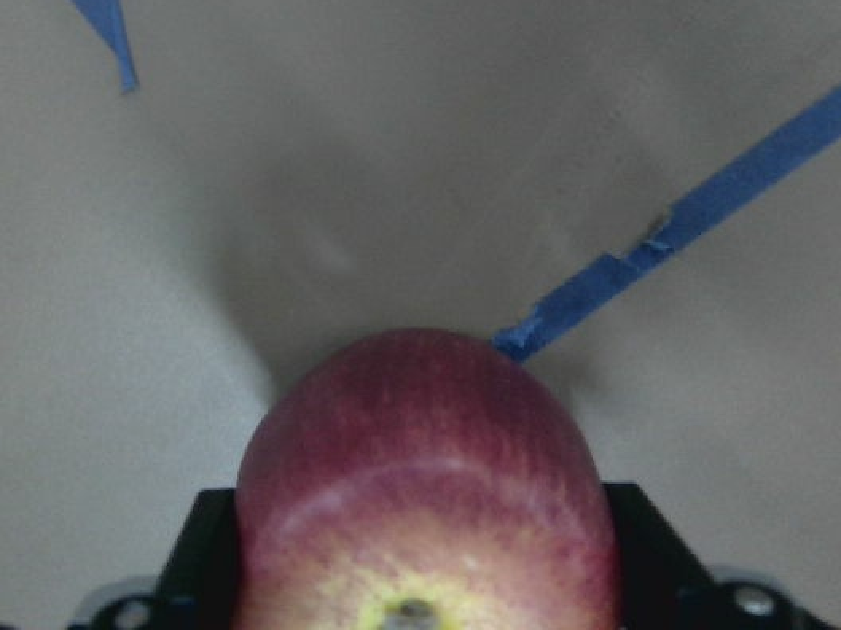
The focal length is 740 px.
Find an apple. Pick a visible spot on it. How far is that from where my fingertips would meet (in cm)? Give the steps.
Where the fingertips would meet: pixel (414, 514), depth ≈ 16.0 cm
Apple: pixel (418, 486), depth ≈ 12.2 cm
Forward = object depth - fingertip depth = 12.2 - 16.0 = -3.8 cm
Right of the fingertips ≈ -0.2 cm
Down from the fingertips ≈ -1.9 cm
Total distance = sqrt(forward^2 + right^2 + down^2) = sqrt((-3.8)^2 + (-0.2)^2 + (-1.9)^2) = 4.3 cm
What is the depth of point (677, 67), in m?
0.16
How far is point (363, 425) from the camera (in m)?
0.13
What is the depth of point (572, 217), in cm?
16.6
